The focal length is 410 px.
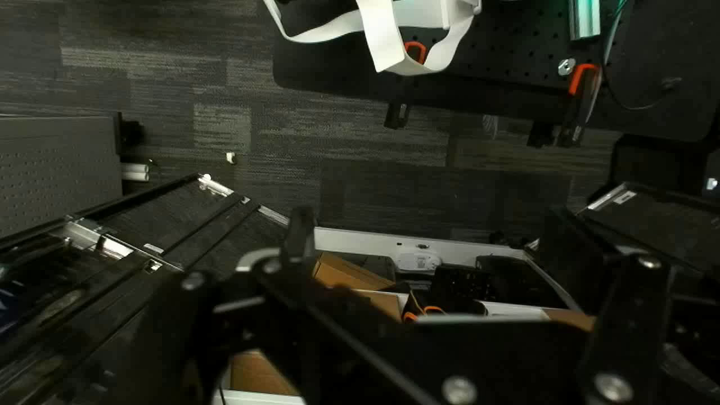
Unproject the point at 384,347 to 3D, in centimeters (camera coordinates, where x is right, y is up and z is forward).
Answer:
(0.4, -2.7, 7.7)

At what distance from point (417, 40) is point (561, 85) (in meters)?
0.19

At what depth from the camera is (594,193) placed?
4.925 ft

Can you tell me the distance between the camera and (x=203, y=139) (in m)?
1.51

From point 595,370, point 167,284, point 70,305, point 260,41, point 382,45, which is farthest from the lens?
point 260,41

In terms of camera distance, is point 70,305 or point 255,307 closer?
point 255,307

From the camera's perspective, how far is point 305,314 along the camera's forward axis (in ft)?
0.30

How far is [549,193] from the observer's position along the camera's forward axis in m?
1.51

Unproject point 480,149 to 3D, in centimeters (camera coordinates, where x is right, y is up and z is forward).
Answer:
(42.7, 19.7, 148.9)

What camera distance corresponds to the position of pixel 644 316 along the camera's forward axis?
3.43 inches

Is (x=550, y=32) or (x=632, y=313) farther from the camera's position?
(x=550, y=32)

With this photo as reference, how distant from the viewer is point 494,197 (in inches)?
59.76

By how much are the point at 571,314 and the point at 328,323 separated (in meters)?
1.13

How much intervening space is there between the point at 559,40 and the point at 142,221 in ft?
2.97

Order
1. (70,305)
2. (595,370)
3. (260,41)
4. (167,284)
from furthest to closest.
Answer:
(260,41)
(70,305)
(167,284)
(595,370)

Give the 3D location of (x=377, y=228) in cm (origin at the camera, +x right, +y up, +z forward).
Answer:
(5.8, -9.1, 155.2)

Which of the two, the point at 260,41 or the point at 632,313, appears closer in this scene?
the point at 632,313

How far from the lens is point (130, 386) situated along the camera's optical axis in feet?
0.24

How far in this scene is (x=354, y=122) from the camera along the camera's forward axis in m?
1.49

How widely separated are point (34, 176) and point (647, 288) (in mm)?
1300

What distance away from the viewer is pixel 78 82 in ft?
4.91

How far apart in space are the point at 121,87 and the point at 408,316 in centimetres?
130.0

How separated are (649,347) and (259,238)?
3.830ft
